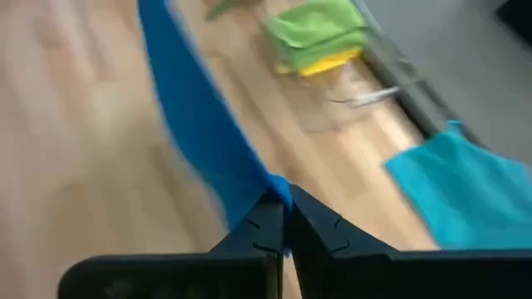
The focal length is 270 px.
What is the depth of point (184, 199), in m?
0.36
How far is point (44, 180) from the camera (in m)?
0.35
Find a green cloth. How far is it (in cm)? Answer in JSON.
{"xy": [317, 30], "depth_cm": 41.7}
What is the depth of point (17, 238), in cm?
31.8
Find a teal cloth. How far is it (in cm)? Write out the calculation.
Location: (466, 187)
Edges: (427, 226), (520, 163)
Apparent span = √((520 - 427)² + (226 - 163)²) = 112 px
True span ≈ 16.7 cm
Distance from the camera = focal length · true span / apparent span = 270 · 16.7 / 112 = 40.3 cm
